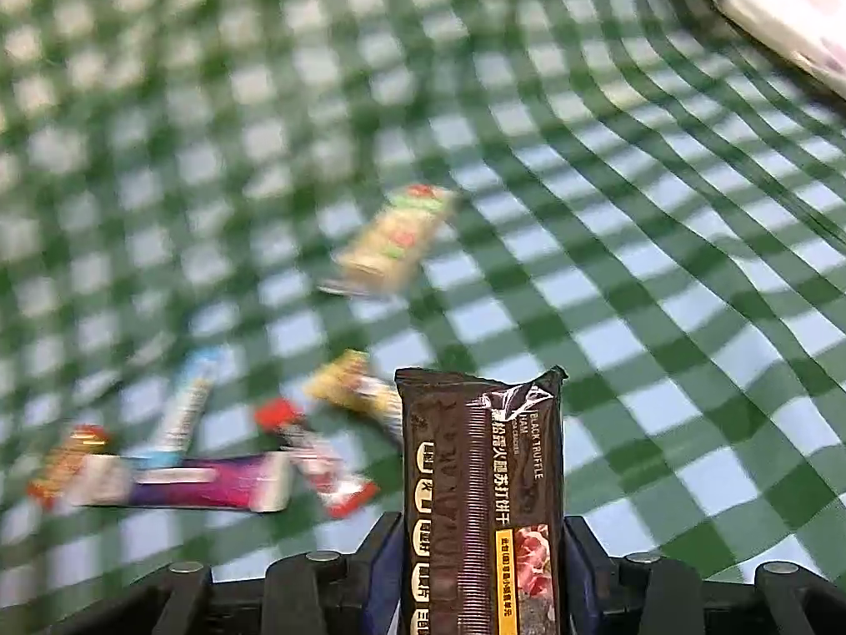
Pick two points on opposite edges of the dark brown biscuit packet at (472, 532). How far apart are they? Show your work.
True span ≈ 3.2 cm
Edges: (405, 533), (562, 532)
Span in pixels = sqrt((562 - 405)^2 + (533 - 532)^2) = 157 px
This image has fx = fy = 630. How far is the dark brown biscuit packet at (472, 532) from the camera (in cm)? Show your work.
Depth = focal length * true span / span in pixels = 630 * 3.2 / 157 = 12.8 cm
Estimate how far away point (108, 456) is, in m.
0.37
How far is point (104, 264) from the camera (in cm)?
46.0
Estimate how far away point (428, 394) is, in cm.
15.0
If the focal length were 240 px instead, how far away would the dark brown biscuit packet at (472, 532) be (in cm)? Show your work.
Depth = focal length * true span / span in pixels = 240 * 3.2 / 157 = 4.9 cm
